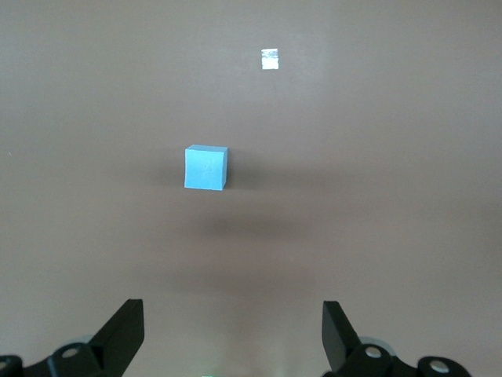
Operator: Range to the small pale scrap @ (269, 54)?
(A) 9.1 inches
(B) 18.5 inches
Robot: (B)
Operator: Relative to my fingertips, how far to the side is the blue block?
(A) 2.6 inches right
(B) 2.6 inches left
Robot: (B)
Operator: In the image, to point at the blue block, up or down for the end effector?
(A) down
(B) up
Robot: (B)
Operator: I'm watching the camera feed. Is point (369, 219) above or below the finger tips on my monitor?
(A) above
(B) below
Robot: (A)
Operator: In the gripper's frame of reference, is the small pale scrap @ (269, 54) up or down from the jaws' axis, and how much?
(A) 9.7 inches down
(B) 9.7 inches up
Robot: (B)
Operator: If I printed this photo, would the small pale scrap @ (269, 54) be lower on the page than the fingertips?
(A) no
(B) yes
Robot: (A)
